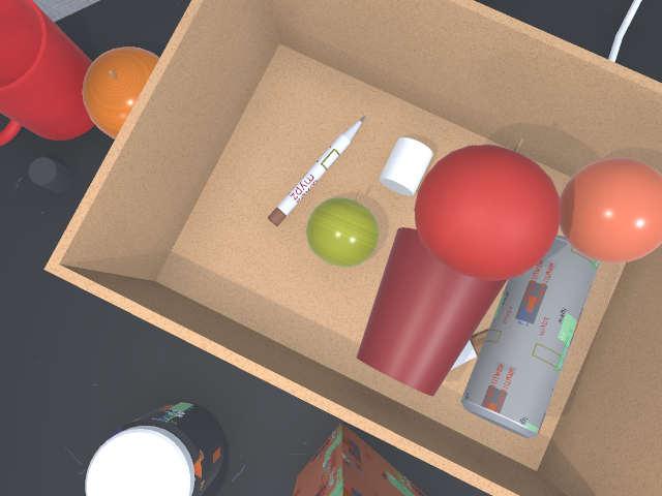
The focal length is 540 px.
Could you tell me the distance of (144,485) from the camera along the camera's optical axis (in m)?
0.367

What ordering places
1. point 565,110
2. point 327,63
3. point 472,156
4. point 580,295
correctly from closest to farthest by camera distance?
point 472,156 → point 580,295 → point 565,110 → point 327,63

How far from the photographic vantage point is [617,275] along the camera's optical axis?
0.477 m

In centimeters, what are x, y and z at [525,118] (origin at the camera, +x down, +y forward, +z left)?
(-10.2, 42.6, -15.3)

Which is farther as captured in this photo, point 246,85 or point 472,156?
point 246,85

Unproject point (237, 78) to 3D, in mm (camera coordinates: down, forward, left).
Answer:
(-140, 447, 77)

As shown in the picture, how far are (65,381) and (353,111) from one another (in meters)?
0.352

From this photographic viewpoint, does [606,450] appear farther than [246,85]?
No

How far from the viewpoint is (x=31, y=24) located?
457 mm

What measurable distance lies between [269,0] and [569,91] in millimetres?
240

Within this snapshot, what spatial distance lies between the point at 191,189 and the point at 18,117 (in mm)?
149

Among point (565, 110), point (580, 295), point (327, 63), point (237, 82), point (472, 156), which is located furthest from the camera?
point (327, 63)

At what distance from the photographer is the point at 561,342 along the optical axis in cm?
35.6

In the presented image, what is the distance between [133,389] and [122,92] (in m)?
0.251

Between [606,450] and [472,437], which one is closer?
[606,450]

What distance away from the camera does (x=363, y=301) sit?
1.568ft

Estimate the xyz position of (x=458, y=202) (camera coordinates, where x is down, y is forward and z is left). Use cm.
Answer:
(-2.5, 29.2, -6.9)

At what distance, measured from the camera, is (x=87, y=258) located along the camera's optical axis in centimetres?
34.6

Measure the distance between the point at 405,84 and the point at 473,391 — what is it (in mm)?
260

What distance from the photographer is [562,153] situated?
0.453 metres

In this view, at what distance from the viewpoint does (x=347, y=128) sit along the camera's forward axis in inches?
19.56

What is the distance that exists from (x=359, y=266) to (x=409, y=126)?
13.6 centimetres

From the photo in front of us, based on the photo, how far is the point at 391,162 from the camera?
1.523ft
